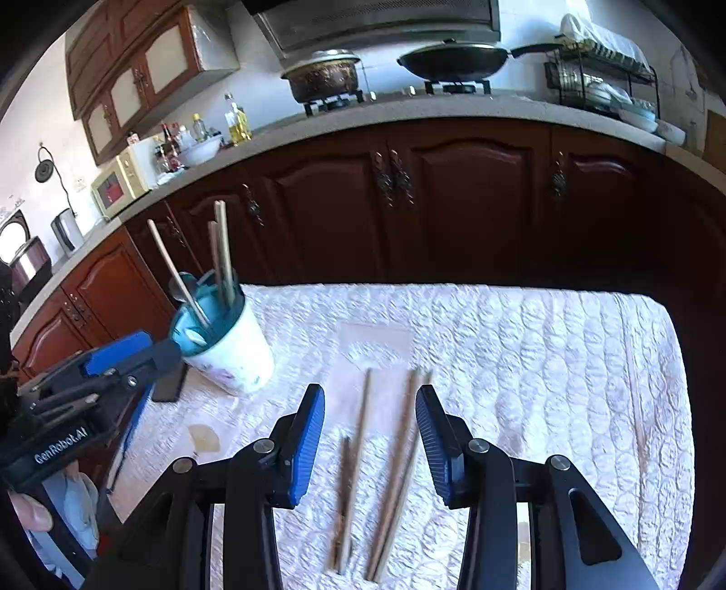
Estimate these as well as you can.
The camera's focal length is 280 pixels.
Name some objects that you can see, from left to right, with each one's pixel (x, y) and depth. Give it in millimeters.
- metal spoon: [190, 281], 316 mm
- white bowl: [199, 153], 679 mm
- wooden chopstick: [203, 320], 336 mm
- wooden chopstick: [213, 227], 285 mm
- cooking oil bottle: [236, 118], 828 mm
- gas stove: [312, 108], 734 mm
- wooden chopstick: [345, 543], 200 mm
- wooden chopstick: [387, 509], 220 mm
- wooden chopstick: [401, 499], 225 mm

